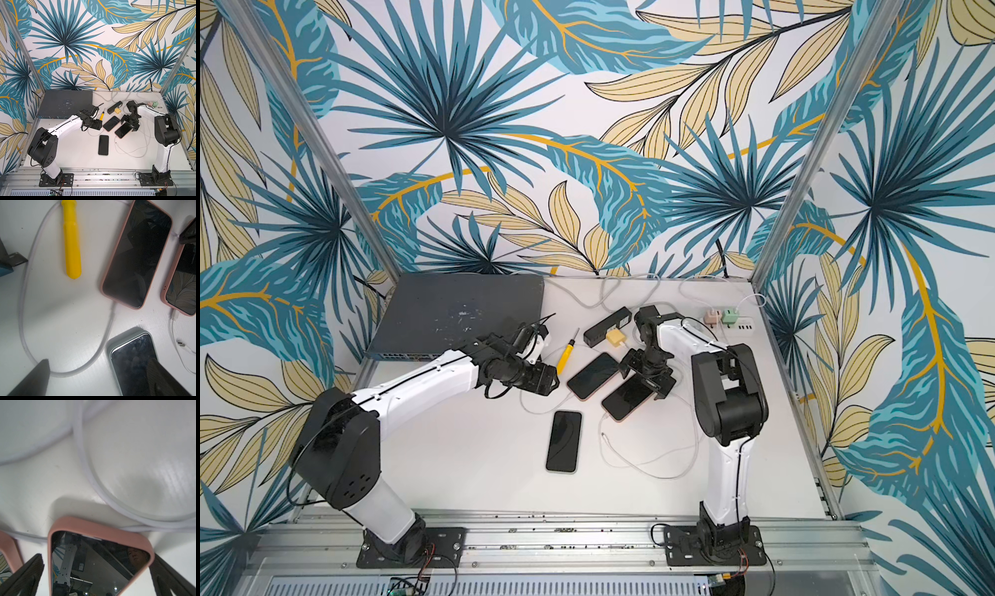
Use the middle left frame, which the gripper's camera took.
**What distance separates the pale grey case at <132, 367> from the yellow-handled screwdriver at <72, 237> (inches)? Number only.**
7.5

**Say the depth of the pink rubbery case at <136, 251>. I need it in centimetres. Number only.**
18.6

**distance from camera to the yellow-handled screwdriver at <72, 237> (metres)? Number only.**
0.159

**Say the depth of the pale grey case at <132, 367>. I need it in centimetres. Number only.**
18.9

